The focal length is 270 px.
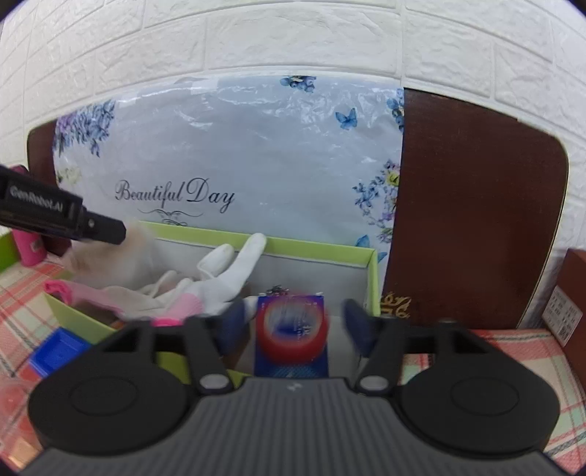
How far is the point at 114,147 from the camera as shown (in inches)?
10.65

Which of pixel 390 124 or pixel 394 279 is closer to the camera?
pixel 390 124

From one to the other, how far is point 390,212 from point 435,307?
127 millimetres

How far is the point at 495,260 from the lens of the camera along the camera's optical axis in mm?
234

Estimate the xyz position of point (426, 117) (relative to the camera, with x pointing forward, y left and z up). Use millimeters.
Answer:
(203, -118, 105)

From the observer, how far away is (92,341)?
0.16 meters

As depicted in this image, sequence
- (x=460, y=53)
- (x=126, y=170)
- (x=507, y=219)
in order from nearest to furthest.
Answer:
1. (x=460, y=53)
2. (x=507, y=219)
3. (x=126, y=170)

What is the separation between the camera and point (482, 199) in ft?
0.71

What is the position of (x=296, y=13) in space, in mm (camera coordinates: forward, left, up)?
(203, -3, 221)

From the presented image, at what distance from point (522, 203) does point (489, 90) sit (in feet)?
0.40

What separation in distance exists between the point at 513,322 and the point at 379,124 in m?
0.30

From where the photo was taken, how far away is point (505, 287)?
24.1 cm

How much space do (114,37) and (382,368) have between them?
44.3 cm

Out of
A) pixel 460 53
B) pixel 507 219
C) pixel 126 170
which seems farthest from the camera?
pixel 126 170

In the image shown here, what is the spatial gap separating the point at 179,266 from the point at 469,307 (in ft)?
1.14

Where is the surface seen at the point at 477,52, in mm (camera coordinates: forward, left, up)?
(178, -185, 186)

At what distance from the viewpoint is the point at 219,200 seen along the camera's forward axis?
26.9 centimetres

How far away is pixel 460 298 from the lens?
0.26 metres

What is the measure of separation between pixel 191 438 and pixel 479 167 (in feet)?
0.91

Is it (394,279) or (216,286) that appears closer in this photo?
(216,286)

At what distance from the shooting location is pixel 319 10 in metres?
0.20

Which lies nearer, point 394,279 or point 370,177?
point 370,177

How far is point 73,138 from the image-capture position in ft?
0.91
